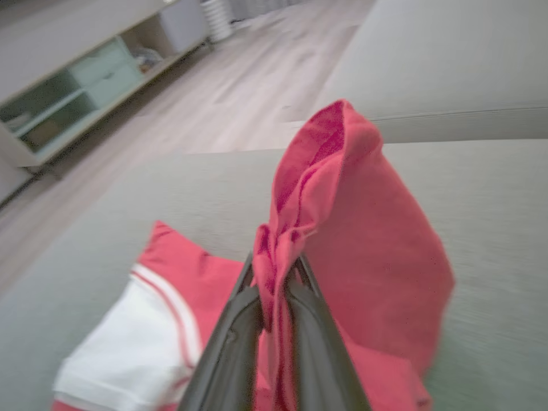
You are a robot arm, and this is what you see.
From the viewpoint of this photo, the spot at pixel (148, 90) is 259.8 centimeters away.
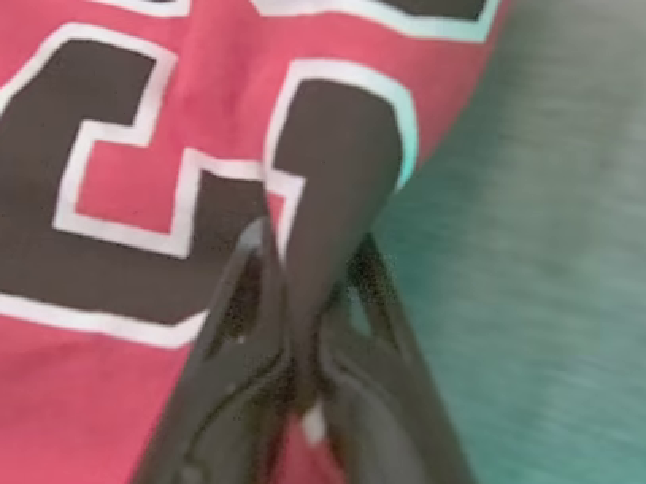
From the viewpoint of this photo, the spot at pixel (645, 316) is 11.2 centimeters away.
